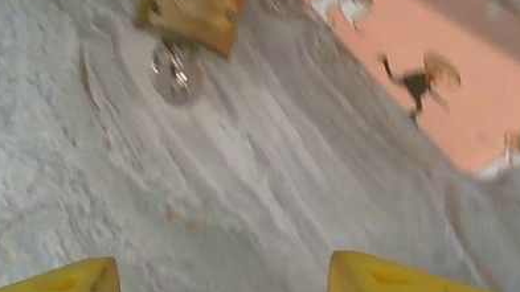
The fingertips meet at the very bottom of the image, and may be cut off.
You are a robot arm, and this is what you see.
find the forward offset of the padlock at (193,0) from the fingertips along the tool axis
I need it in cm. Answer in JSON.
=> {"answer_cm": 5.8}
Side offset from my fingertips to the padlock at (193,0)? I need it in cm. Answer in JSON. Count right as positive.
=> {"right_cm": -0.8}
